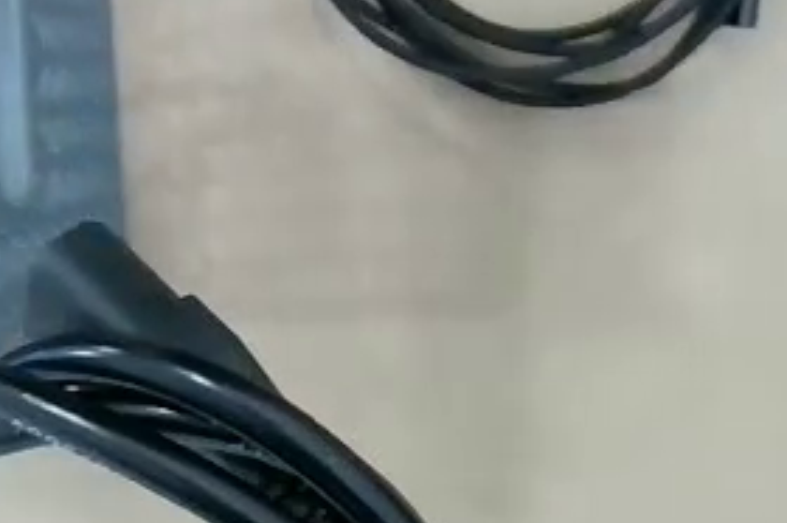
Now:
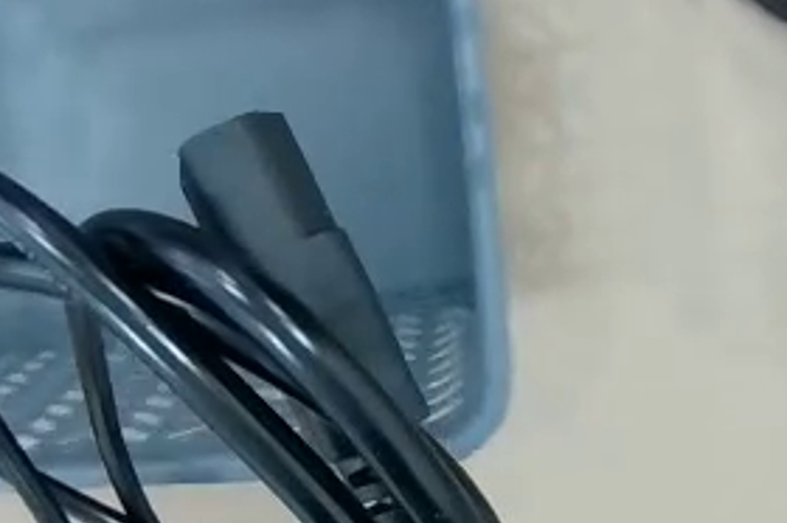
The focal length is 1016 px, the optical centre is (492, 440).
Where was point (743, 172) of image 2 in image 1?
[377, 211]
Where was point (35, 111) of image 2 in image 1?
out of view
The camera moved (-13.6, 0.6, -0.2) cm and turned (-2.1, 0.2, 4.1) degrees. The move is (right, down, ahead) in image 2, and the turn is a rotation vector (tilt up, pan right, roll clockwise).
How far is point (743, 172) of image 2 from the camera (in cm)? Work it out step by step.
In image 1: (377, 211)
Lens distortion: too large to triangulate
Depth by eye: about 34.4 cm
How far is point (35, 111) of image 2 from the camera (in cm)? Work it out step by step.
In image 1: out of view, so can't triangulate
Depth by eye: about 33.8 cm
